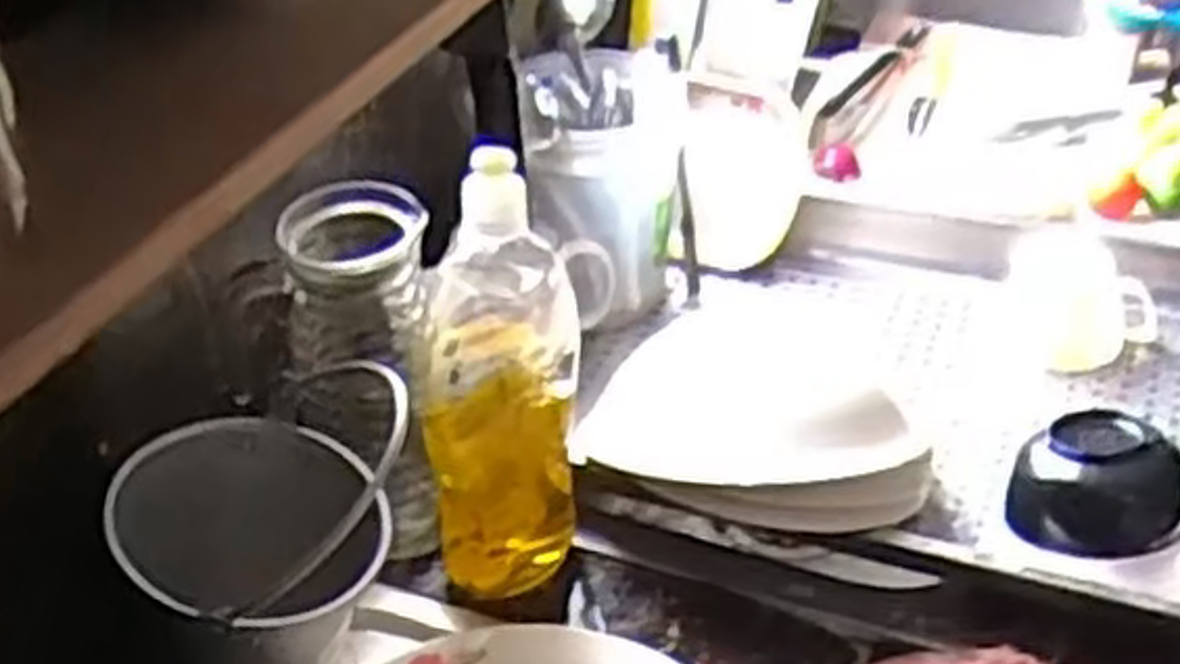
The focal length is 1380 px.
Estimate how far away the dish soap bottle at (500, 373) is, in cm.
78.6
